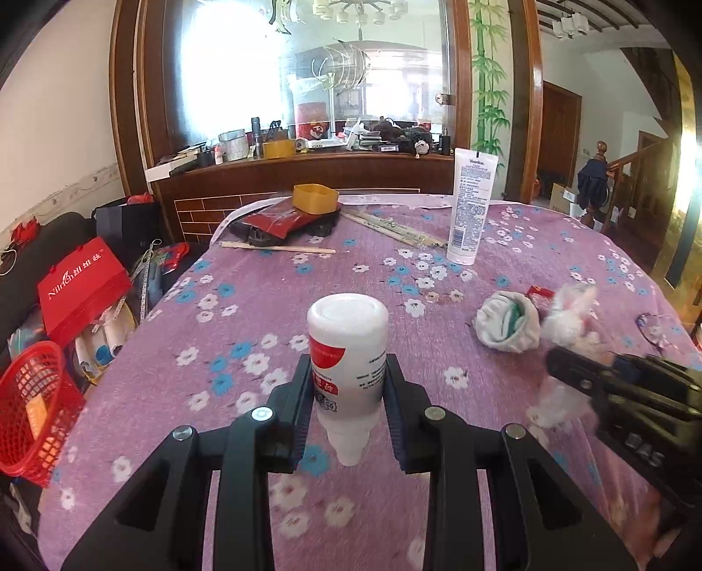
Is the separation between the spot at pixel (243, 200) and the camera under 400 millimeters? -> no
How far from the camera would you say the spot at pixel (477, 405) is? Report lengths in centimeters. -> 18.6 centimeters
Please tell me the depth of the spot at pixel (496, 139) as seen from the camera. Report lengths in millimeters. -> 751 millimeters
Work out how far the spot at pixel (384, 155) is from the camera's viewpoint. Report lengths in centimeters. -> 70.1 centimeters
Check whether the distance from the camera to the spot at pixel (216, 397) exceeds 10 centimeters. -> yes
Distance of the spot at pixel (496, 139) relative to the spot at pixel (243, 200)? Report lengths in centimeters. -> 93.0 centimeters
